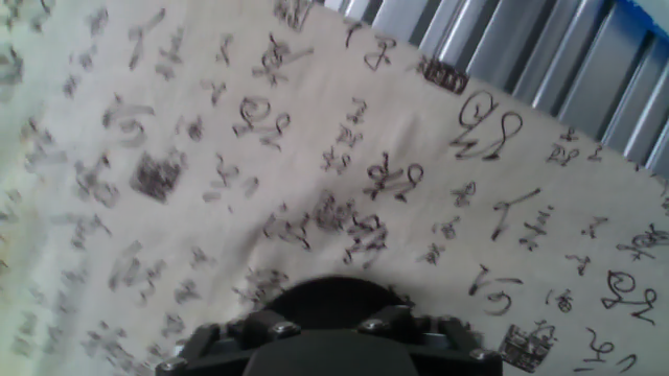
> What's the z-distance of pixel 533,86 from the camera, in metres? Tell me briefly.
Relative to the camera, pixel 533,86 sits at a depth of 0.362 metres.
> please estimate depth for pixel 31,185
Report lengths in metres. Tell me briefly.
Measured from the camera, pixel 31,185 is 0.366 metres away.
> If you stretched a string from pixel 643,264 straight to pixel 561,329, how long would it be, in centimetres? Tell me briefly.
The vector from pixel 643,264 to pixel 561,329 has a length of 7.8 centimetres.
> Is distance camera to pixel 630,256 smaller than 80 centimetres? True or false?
true
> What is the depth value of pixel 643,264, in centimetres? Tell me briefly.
Pixel 643,264 appears at a camera distance of 35.5 centimetres.
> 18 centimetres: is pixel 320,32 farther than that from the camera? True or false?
true
